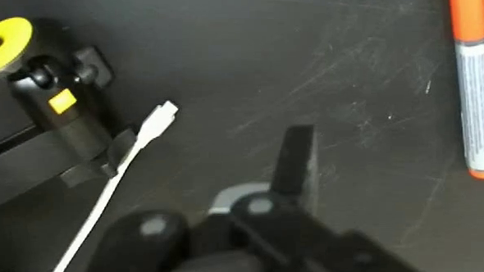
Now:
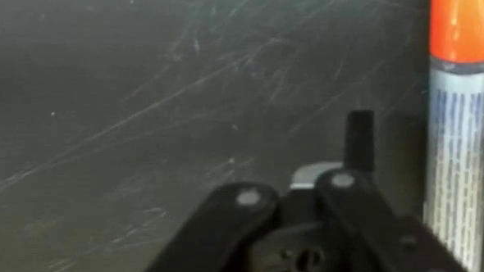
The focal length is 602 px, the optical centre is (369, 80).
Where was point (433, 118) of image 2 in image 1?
[459, 68]
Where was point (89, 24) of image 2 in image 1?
[275, 44]
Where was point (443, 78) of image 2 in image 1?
[461, 48]
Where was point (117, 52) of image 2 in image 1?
[290, 55]
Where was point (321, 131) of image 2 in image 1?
[401, 81]
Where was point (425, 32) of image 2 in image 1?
[450, 23]
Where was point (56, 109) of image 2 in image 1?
[261, 88]
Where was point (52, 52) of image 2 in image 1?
[257, 59]
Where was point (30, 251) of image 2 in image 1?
[252, 163]
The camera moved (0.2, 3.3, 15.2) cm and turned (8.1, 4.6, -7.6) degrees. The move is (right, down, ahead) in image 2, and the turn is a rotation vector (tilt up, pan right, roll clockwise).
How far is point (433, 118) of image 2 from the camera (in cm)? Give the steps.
Match in image 1: (459, 68)
Lens distortion: small
Corrected for the turn = (459, 68) rotated by (-8.1, -4.6, 7.6) degrees = (406, 162)
Disparity in y = 162 - 118 = 44 px
Pixels from centre = 162 - 80 = 82 px
Depth = (focal length * move down - pixels from centre * move ahead) / disparity = (602 * 3.3 - 82 * 15.2) / 44 = (1986.6 - 1246.4) / 44 = 740.2 / 44 = 16.8 cm
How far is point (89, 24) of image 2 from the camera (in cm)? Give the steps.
Match in image 1: (275, 44)
Lens distortion: small
Corrected for the turn = (275, 44) rotated by (-8.1, -4.6, 7.6) degrees = (225, 114)
Disparity in x = 225 - 89 = 136 px
Pixels from centre = 225 - 369 = -144 px
Depth = (focal length * move right - pixels from centre * move ahead) / disparity = (602 * 0.2 - (-144) * 15.2) / 136 = (120.4 - (-2188.8)) / 136 = 2309.2 / 136 = 17.0 cm
